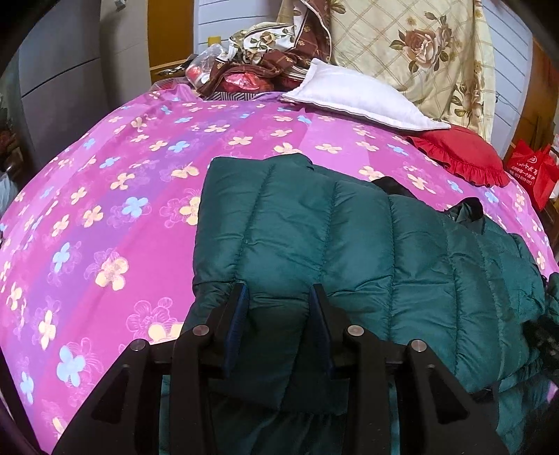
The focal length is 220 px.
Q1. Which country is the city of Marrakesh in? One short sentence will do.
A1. Marrakesh is in Morocco.

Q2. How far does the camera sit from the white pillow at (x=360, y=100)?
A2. 0.426 m.

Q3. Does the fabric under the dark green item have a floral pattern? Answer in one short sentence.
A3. Yes, it is pink with small flowers on it.

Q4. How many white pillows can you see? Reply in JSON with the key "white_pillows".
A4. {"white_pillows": 1}

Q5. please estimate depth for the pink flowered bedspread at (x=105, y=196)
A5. 0.223 m.

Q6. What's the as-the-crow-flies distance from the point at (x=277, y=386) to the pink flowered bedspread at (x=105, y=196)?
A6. 0.307 m.

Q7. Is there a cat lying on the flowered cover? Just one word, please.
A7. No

